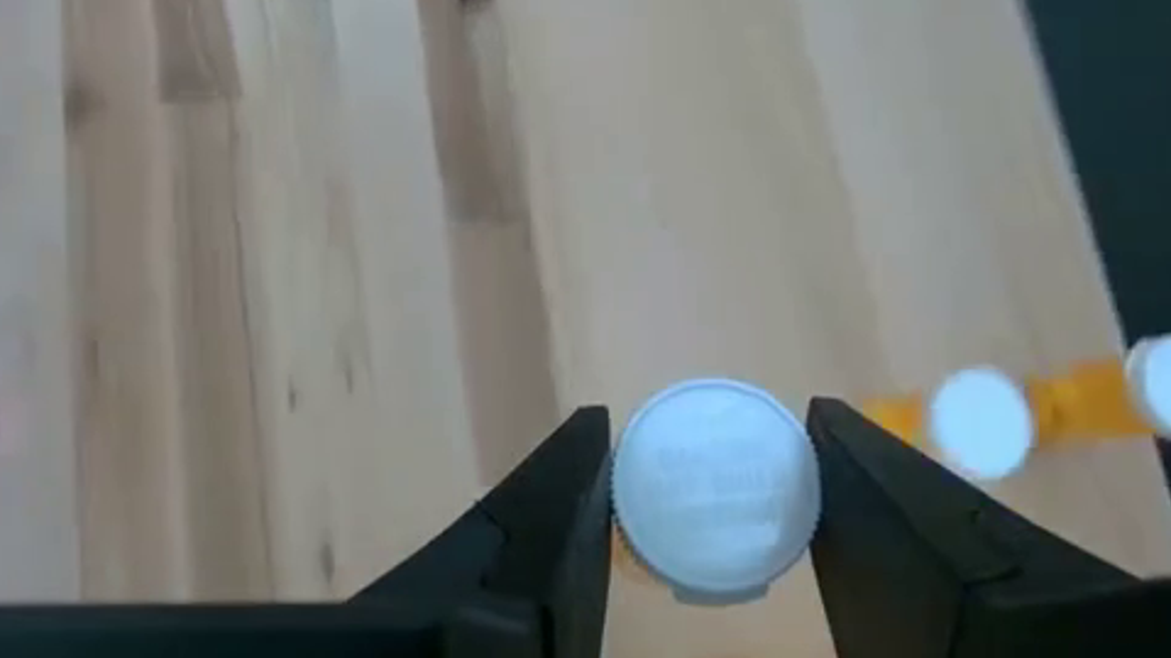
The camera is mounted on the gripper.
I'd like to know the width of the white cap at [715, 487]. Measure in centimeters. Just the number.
2.6
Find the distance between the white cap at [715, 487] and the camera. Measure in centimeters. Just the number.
9.5
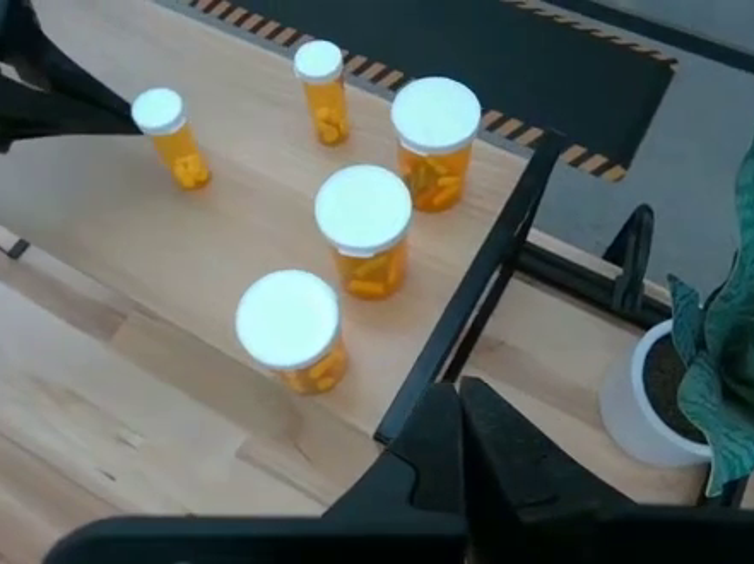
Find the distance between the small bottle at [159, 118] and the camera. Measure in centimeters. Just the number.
28.9
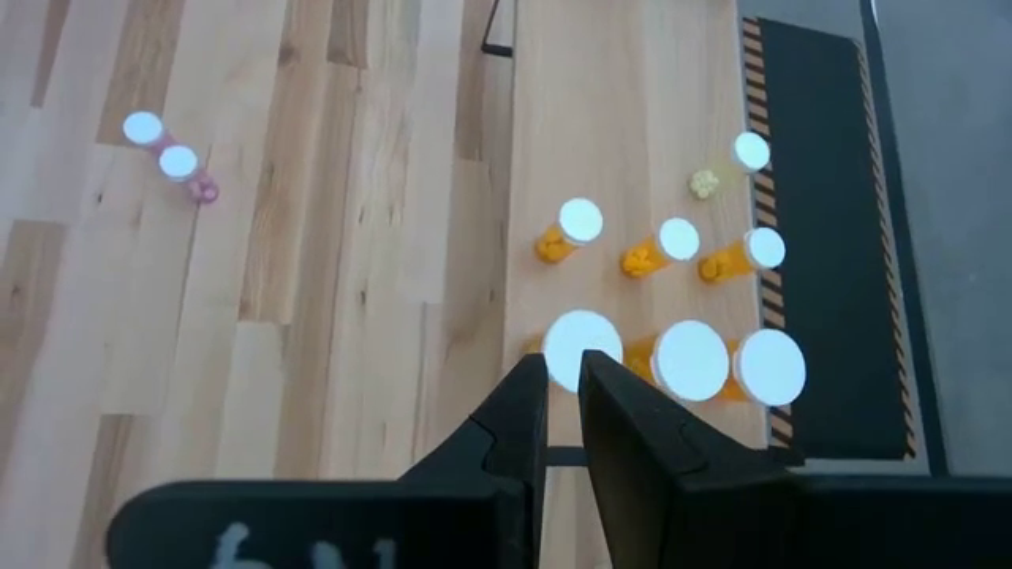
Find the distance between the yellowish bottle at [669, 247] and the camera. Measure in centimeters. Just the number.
31.0
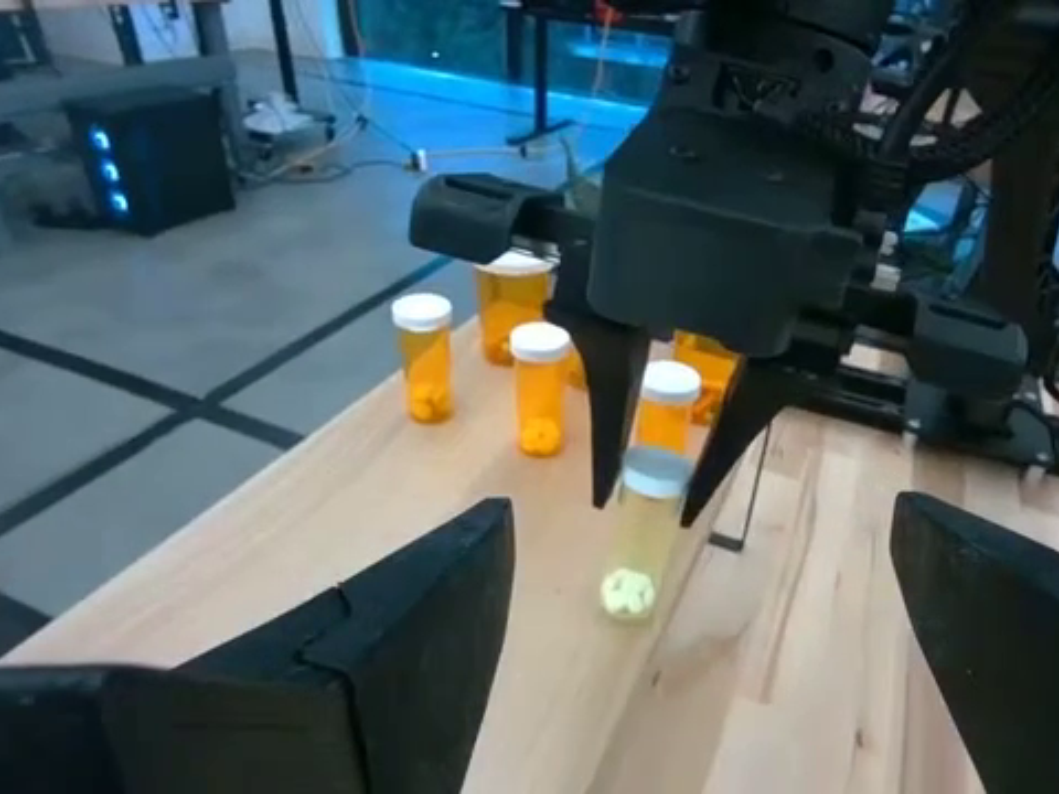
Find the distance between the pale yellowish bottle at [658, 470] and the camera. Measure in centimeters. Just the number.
24.5
